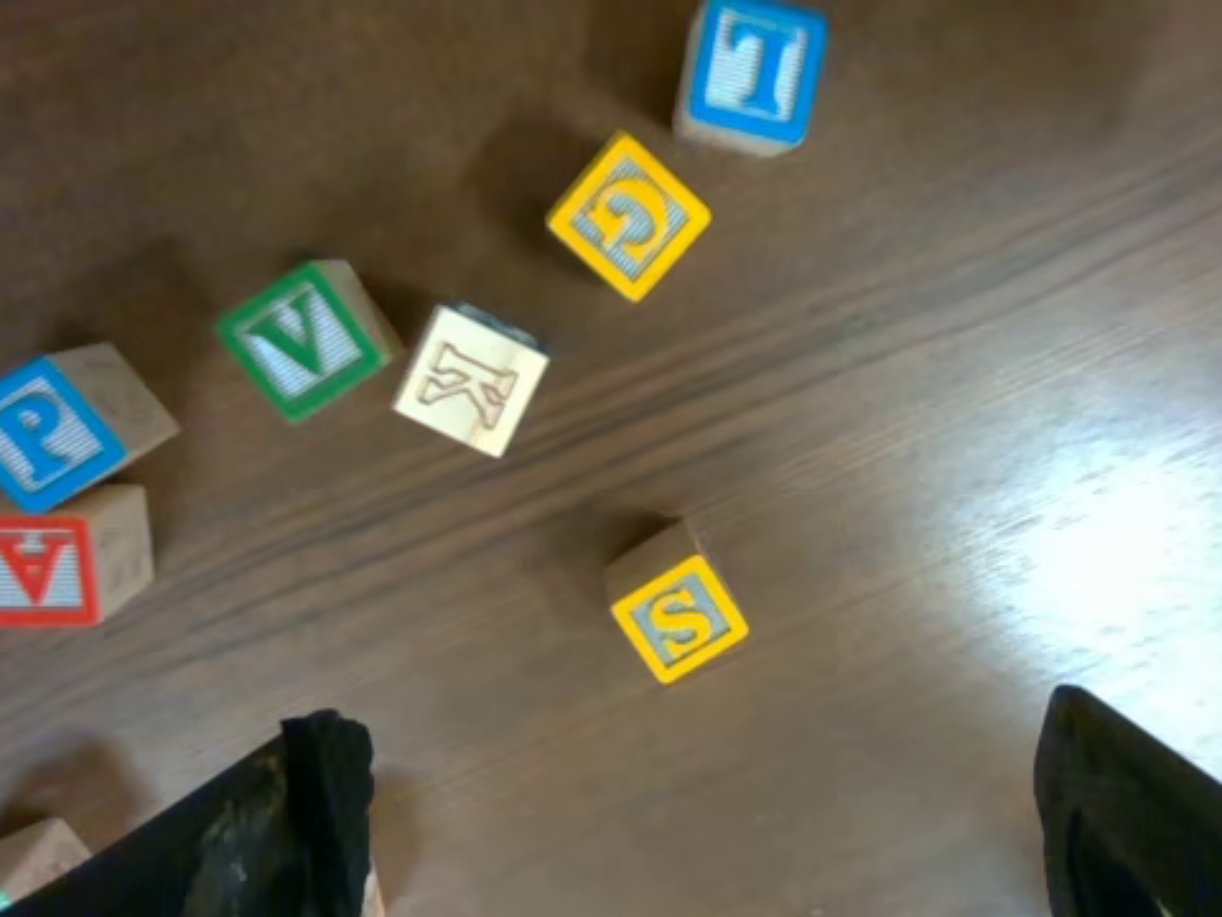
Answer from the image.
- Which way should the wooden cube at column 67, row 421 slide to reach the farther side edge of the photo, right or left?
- Right.
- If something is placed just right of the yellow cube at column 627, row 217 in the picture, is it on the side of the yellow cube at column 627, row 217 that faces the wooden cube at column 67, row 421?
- No.
